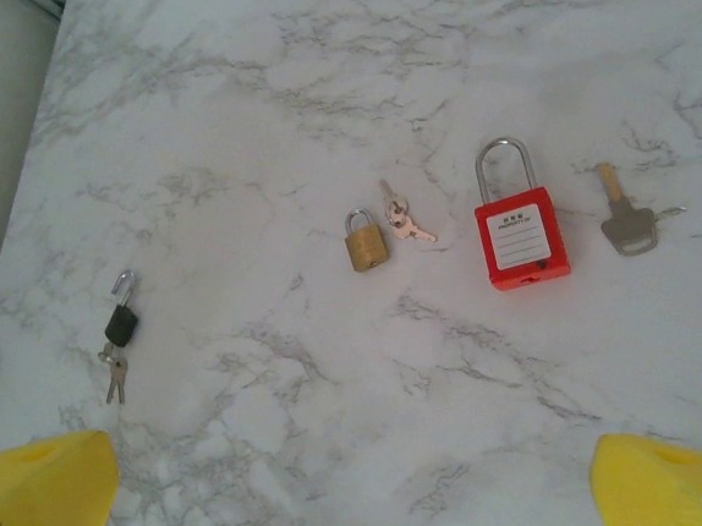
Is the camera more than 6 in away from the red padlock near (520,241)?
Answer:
yep
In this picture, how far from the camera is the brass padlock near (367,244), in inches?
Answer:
~12.1 in
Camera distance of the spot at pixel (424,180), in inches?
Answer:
~12.2 in
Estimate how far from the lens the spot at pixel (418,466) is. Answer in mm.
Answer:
~268 mm
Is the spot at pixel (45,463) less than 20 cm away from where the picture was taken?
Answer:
yep
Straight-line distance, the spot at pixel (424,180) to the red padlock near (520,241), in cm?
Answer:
~8.4 cm
